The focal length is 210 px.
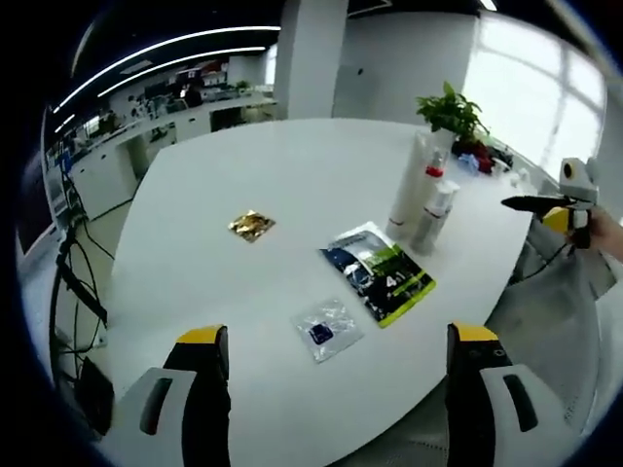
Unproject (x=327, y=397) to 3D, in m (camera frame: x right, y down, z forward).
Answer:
(-0.004, 0.160, 0.164)

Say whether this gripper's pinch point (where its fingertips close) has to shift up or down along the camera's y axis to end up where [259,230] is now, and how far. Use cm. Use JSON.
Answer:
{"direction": "up", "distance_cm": 6.6}

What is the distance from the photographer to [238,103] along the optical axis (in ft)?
6.207

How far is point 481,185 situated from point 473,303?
2.083 ft

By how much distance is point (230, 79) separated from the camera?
324.9 cm

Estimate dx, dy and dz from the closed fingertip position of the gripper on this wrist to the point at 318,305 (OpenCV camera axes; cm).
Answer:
(-1.3, 3.0, 12.1)

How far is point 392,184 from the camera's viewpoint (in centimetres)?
50.4

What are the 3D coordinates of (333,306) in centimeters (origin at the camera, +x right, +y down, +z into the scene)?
(0.2, 8.3, 24.6)

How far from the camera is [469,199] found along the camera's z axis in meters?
0.520

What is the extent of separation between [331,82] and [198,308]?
3.080 m

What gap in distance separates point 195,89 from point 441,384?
3.759 metres

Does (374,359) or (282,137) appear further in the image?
(282,137)

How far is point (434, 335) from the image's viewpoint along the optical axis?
222mm

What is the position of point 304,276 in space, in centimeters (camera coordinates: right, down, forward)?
(-3.7, 5.0, 27.4)

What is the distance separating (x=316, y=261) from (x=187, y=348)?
0.765 feet

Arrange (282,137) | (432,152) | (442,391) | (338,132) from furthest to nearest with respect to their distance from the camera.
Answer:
(338,132) > (282,137) > (432,152) > (442,391)

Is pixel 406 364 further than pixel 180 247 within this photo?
No

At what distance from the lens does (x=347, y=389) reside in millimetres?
172

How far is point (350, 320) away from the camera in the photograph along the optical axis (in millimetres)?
234

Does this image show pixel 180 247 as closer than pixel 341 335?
No

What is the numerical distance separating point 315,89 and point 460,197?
2638 mm

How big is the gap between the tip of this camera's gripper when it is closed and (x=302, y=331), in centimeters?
11.2

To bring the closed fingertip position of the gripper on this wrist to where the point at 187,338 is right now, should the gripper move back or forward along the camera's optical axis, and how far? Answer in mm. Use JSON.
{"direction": "back", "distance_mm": 48}

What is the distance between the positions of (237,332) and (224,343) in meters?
0.141

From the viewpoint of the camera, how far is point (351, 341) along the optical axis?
0.700 ft

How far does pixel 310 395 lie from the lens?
0.539ft

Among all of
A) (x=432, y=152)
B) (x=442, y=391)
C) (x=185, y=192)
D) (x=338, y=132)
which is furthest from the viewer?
(x=338, y=132)
